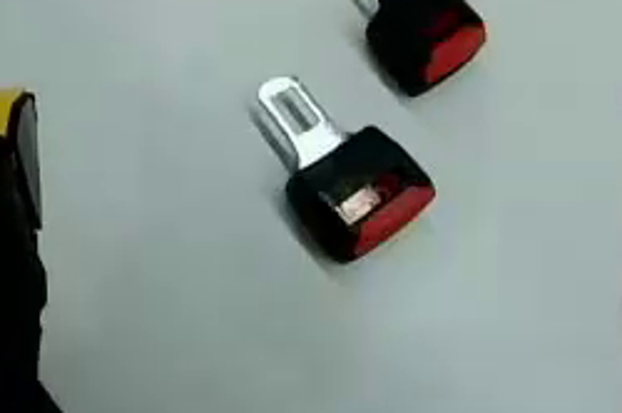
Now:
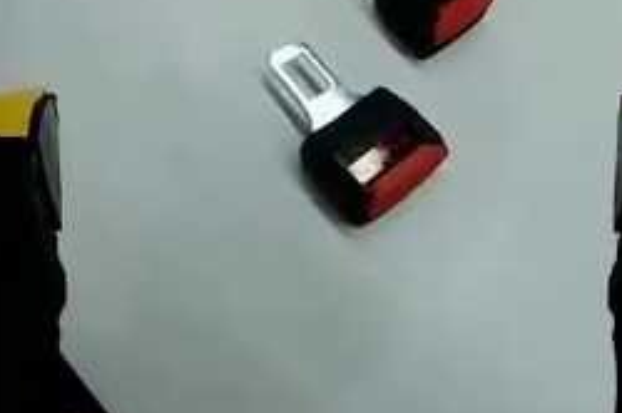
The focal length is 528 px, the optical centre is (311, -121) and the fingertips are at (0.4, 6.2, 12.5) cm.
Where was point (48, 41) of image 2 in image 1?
[32, 51]
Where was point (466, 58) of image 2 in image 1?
[456, 97]
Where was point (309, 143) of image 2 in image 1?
[296, 180]
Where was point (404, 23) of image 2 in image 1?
[395, 59]
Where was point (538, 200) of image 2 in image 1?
[525, 240]
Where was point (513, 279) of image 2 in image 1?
[499, 318]
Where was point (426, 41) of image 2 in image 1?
[417, 79]
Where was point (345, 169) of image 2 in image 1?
[332, 208]
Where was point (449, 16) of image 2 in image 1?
[441, 55]
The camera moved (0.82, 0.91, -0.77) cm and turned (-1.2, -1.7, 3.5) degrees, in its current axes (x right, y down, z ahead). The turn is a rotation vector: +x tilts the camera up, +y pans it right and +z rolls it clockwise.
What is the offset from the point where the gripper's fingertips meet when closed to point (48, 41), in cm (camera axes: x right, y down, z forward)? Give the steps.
In image 1: (32, 51)
Lens distortion: too large to triangulate
Estimated depth ≈ 23.9 cm
Right of the camera ≈ -13.6 cm
Down from the camera ≈ 8.3 cm
From the fingertips = (right, down, depth) - fingertips = (-13.6, 8.3, 23.9) - (0.4, 6.2, 12.5) = (-14.0, 2.1, 11.4) cm
Would closing now pinch that exact spot? no
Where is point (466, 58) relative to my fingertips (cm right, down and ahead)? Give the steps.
In image 1: (456, 97)
Lens distortion: too large to triangulate
Estimated depth ≈ 27.2 cm
Right of the camera ≈ 8.6 cm
Down from the camera ≈ 9.9 cm
From the fingertips = (right, down, depth) - fingertips = (8.6, 9.9, 27.2) - (0.4, 6.2, 12.5) = (8.2, 3.7, 14.7) cm
Would closing now pinch that exact spot? no
